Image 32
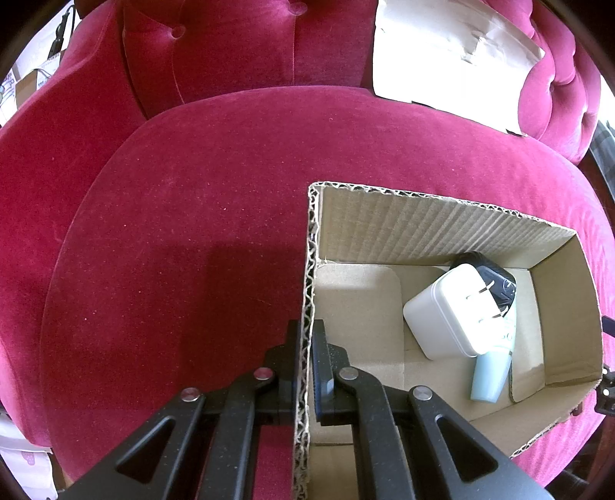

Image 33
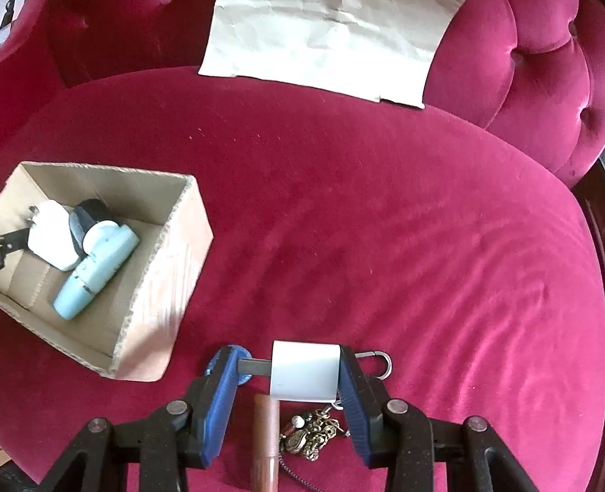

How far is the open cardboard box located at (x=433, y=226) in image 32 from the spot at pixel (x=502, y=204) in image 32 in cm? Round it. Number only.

17

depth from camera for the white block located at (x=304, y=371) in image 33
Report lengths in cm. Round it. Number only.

11

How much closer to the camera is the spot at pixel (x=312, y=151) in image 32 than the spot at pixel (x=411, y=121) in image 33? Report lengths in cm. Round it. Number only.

6

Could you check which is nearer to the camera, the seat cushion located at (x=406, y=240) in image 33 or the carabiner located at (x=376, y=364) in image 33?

carabiner

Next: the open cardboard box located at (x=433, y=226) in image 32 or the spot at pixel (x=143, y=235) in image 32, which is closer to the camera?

open cardboard box located at (x=433, y=226) in image 32

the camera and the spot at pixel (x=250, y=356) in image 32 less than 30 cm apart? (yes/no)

Yes

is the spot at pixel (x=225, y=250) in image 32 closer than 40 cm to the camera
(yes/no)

Yes

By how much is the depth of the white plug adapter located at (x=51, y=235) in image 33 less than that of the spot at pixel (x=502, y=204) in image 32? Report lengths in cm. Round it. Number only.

6

